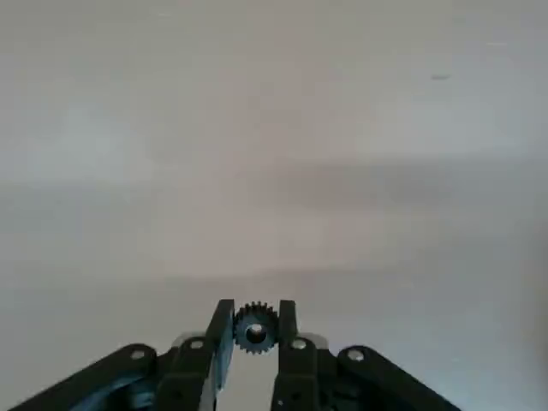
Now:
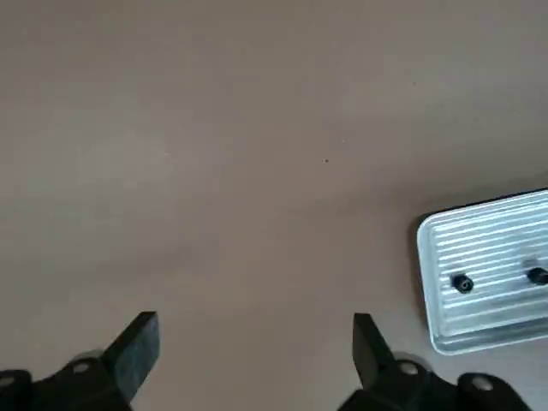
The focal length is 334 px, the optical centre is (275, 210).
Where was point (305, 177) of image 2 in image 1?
[380, 101]
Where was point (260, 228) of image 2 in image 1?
[278, 188]
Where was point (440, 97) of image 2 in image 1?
out of view
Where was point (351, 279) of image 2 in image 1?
[431, 313]
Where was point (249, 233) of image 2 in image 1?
[255, 195]
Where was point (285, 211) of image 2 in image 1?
[331, 163]
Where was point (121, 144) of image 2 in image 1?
out of view
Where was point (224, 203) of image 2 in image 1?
[216, 127]
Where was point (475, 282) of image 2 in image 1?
out of view
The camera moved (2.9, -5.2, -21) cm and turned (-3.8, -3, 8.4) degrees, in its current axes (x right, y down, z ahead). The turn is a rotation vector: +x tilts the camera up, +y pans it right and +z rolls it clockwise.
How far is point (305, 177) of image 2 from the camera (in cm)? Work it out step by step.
In image 1: (380, 101)
Lens distortion: small
Without the rotation = (380, 101) rotated by (3.8, 3, -8.4) degrees = (383, 58)
Disparity in y = 58 - 177 = -119 px
Pixels from centre = 58 - 210 = -152 px
Depth = (focal length * move down - pixels from centre * move ahead) / disparity = (334 * (-5.2) - (-152) * (-21)) / (-119) = (-1736.8 - 3192) / (-119) = -4928.8 / (-119) = 41.4 cm
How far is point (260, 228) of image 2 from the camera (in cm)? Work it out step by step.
In image 1: (278, 188)
Lens distortion: small
Without the rotation = (278, 188) rotated by (3.8, 3, -8.4) degrees = (291, 164)
Disparity in y = 164 - 228 = -64 px
Pixels from centre = 164 - 210 = -46 px
Depth = (focal length * move down - pixels from centre * move ahead) / disparity = (334 * (-5.2) - (-46) * (-21)) / (-64) = (-1736.8 - 966) / (-64) = -2702.8 / (-64) = 42.2 cm
